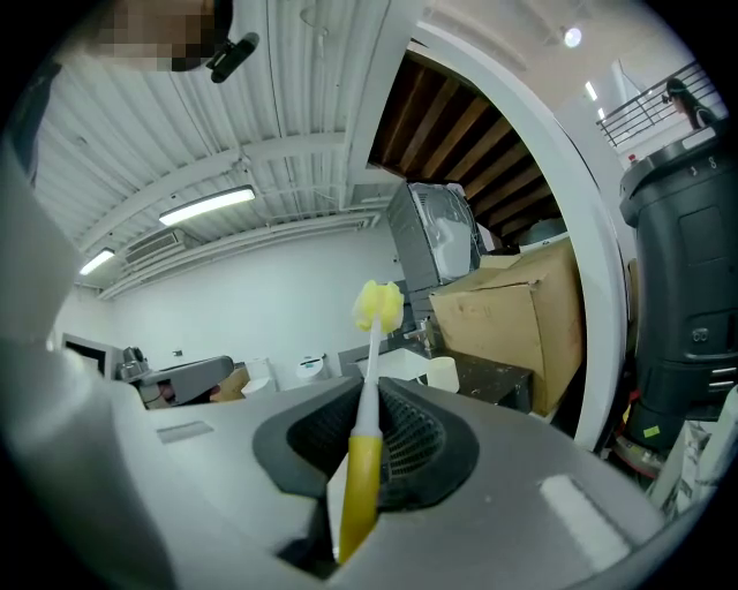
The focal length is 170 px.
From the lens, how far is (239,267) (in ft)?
8.40

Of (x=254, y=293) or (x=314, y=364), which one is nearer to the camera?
(x=314, y=364)

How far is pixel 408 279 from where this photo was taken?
5.023 feet

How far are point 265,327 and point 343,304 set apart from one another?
1.32m

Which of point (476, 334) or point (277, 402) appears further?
point (476, 334)

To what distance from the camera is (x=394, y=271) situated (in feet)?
10.30

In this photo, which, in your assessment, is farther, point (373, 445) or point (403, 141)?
point (403, 141)

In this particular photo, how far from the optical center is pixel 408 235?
1347 mm

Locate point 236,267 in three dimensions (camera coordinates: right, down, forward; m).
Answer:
(-2.321, -0.397, 2.549)

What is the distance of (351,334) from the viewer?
2783mm

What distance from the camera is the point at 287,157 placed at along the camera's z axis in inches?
60.40

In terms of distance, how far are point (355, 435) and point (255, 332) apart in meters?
3.08

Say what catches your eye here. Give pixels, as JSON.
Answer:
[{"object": "brush", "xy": [362, 455]}]

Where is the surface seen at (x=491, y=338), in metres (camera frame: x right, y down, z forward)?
(0.394, 0.155, 0.493)

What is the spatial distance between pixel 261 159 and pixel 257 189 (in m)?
0.37

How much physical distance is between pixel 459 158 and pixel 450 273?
1.37 meters

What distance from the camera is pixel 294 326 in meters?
2.62

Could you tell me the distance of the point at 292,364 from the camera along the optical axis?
2498mm
